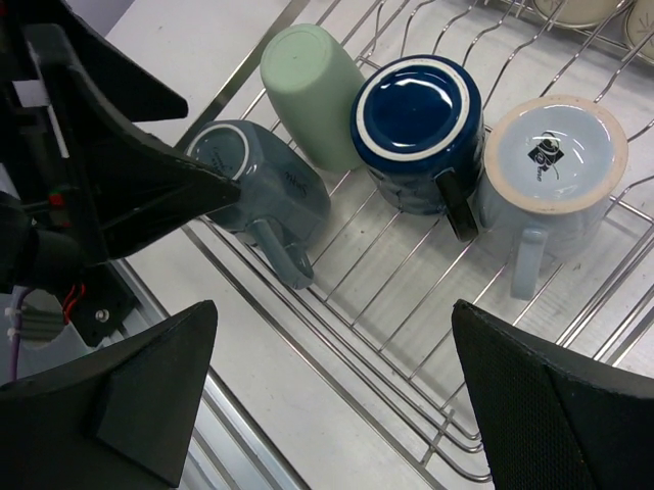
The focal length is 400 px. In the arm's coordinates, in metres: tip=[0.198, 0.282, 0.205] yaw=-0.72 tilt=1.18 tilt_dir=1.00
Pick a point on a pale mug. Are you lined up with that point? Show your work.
Pale mug: at (552, 157)
Spot straight below the gripper: (411, 336)
Offset right in the picture ≈ 0.096 m
Offset up in the picture ≈ 0.082 m
Picture right, in the arm's axes = (cos(yaw), sin(yaw)) = (cos(-0.72), sin(-0.72)) = (0.752, -0.659)
Picture up, in the arm's axes = (-sin(yaw), cos(yaw)) = (0.659, 0.752)
Move = offset right · picture right + offset up · picture up = 0.096 · (0.752, -0.659) + 0.082 · (0.659, 0.752) = (0.126, -0.002) m
Target = tip + move = (0.198, 0.282) + (0.126, -0.002) = (0.324, 0.280) m
Distance to move = √(0.126² + (-0.002)²) = 0.126 m
Lined up (within 0.02 m)? 0.126 ≥ 0.02, so no
